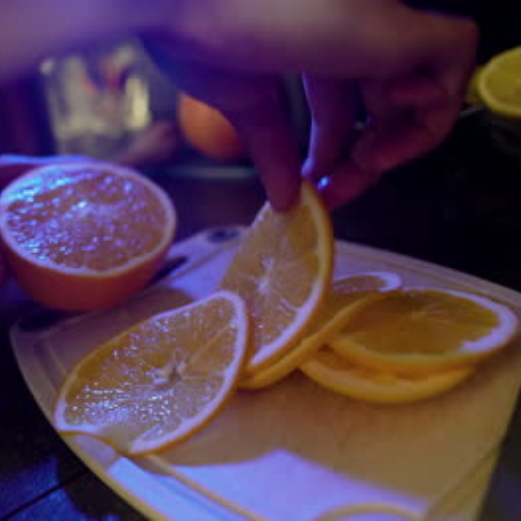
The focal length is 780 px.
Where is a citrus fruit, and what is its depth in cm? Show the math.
Pixel: (158, 377)
Endpoints: (60, 431), (247, 322)
Span in the image = sqrt((247 - 60)^2 + (431 - 322)^2) = 216 px
Physical span: about 8.7 cm
Depth = focal length * physical span / span in the image = 780 * 8.7 / 216 = 31.4 cm
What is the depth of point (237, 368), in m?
0.297
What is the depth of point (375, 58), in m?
0.255
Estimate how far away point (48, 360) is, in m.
0.351
